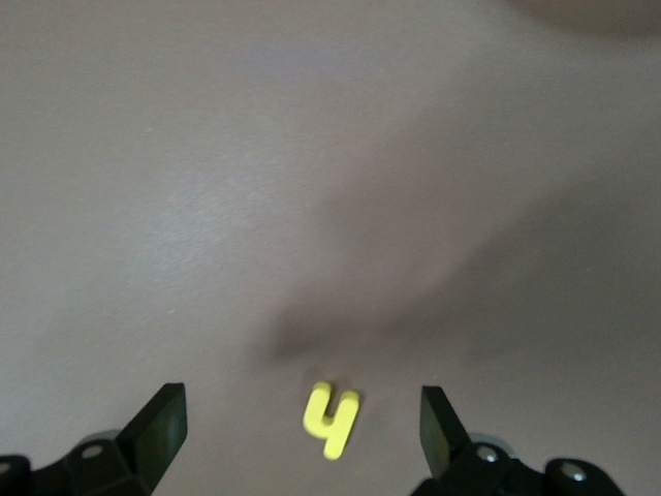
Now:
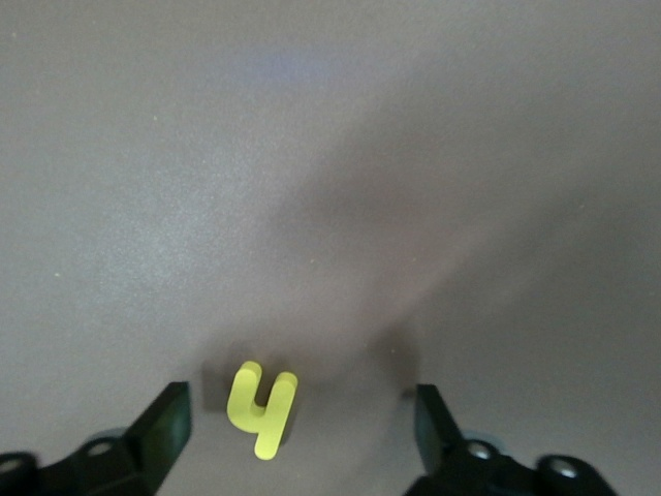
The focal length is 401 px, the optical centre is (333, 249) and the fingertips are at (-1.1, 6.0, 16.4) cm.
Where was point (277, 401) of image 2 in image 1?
[343, 413]
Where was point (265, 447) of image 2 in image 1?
[333, 450]
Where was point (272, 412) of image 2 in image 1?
[339, 422]
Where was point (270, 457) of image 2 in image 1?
[336, 457]
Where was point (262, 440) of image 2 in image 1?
[330, 444]
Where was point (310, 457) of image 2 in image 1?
[368, 458]
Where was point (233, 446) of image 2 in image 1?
[306, 450]
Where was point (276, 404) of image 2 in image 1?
[343, 416]
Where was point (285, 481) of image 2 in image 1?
[348, 477]
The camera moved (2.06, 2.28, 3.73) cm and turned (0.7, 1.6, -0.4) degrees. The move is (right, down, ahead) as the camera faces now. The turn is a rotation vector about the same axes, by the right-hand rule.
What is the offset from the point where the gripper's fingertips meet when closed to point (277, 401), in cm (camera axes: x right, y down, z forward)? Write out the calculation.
In image 1: (343, 413)
Lens distortion: small
With the camera's turn undone = (343, 413) rotated by (-0.7, -1.6, 0.4) degrees = (331, 419)
Shift in x = 331 - 277 = 54 px
Pixels from centre = 331 - 333 = -2 px
Depth = (focal length * move right - pixels from centre * move ahead) / shift = (401 * 2.06 - (-2) * 3.73) / 54 = (826.06 - (-7.46)) / 54 = 833.52 / 54 = 15.4 cm
Right of the camera = (x - centre x) * depth / focal length = (277 - 333) * 15.4 / 401 = -2.2 cm
Down from the camera = (y - centre y) * depth / focal length = (401 - 249) * 15.4 / 401 = 5.8 cm
From the fingertips = (right, down, depth) - fingertips = (-2.2, 5.8, 15.4) - (-1.1, 6.0, 16.4) = (-1.1, -0.2, -1.0) cm
If I closed now, would that point be between the fingertips? yes
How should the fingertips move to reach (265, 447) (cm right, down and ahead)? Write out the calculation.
In image 1: (333, 450)
Lens distortion: small
With the camera's turn undone = (333, 450) rotated by (-0.7, -1.6, 0.4) degrees = (320, 456)
Shift in x = 320 - 265 = 55 px
Pixels from centre = 320 - 333 = -13 px
Depth = (focal length * move right - pixels from centre * move ahead) / shift = (401 * 2.06 - (-13) * 3.73) / 55 = (826.06 - (-48.49)) / 55 = 874.55 / 55 = 15.9 cm
Right of the camera = (x - centre x) * depth / focal length = (265 - 333) * 15.9 / 401 = -2.7 cm
Down from the camera = (y - centre y) * depth / focal length = (447 - 249) * 15.9 / 401 = 7.9 cm
From the fingertips = (right, down, depth) - fingertips = (-2.7, 7.9, 15.9) - (-1.1, 6.0, 16.4) = (-1.6, 1.9, -0.5) cm
If I closed now, would that point be between the fingertips? no
